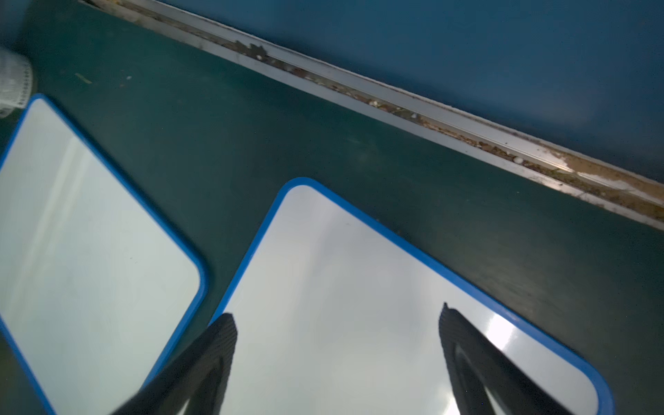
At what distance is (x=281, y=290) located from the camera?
0.176 m

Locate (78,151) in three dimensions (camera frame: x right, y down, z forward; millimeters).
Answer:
(-267, -45, 245)

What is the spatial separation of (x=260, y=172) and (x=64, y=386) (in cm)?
27.6

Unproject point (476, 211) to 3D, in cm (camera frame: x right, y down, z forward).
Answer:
(9.3, 0.9, 14.9)

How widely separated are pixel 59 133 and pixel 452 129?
0.394 m

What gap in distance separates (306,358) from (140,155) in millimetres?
230

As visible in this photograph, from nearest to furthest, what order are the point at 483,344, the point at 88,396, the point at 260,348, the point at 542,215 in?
the point at 483,344, the point at 542,215, the point at 260,348, the point at 88,396

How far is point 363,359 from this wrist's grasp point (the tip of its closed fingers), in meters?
0.084

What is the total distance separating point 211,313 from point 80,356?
0.498 ft

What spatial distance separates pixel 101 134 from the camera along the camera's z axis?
24.1cm

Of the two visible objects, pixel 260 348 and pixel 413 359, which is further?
pixel 260 348

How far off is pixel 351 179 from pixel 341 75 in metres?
0.077

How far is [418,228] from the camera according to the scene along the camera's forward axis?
6.18 inches

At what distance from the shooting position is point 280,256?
0.586ft

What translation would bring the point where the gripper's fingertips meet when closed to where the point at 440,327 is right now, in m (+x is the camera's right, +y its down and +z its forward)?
(0.046, 0.001, 0.003)

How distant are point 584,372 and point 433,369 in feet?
0.257

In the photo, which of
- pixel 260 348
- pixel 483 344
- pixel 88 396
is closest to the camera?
pixel 483 344

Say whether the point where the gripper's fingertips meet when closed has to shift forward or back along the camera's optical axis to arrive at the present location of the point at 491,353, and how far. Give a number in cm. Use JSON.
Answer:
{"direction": "back", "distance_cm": 2.5}

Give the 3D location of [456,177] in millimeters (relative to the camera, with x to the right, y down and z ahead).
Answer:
(82, -12, 153)

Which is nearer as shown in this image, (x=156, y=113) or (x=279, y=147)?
(x=279, y=147)

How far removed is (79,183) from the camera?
241mm

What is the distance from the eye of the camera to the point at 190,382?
0.068m

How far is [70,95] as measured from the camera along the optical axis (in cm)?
25.8

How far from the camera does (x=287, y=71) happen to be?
19.2cm

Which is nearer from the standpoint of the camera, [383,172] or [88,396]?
[383,172]

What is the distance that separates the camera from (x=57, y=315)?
0.765 feet

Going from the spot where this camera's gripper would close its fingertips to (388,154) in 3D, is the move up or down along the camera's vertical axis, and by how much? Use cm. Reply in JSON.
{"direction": "up", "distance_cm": 7.9}
